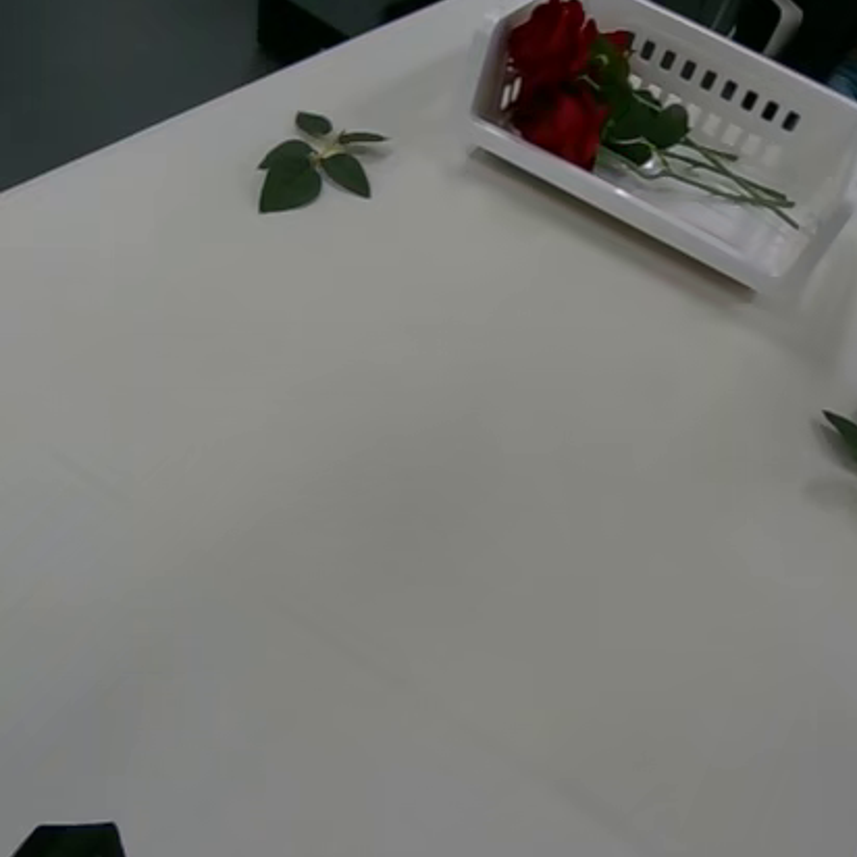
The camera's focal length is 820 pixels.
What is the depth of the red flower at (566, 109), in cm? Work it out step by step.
True size ≈ 6.6 cm
Edge pixels: (547, 151), (578, 85)
Size in the image = √((578 − 547)² + (151 − 85)²) = 73 px
Distance from the camera = focal length × true size ÷ size in the image = 820 × 6.6 ÷ 73 = 74.1 cm
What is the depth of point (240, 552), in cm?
45.2
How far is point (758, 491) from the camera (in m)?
0.592
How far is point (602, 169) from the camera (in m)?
0.807
